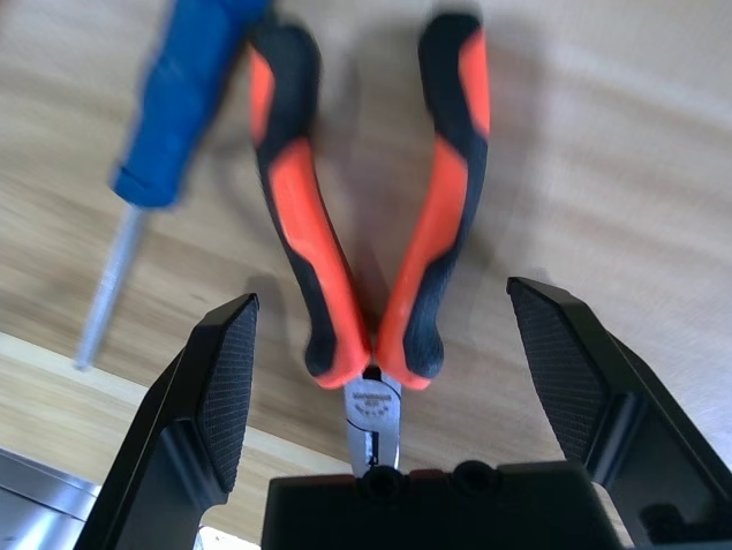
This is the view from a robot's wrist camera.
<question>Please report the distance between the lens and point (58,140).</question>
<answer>13.7 cm</answer>
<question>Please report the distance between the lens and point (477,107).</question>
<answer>10.7 cm</answer>
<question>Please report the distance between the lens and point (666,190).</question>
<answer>12.1 cm</answer>
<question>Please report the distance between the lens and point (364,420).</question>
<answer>13.4 cm</answer>
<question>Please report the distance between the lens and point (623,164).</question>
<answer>11.9 cm</answer>
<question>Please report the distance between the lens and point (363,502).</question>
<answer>6.2 cm</answer>
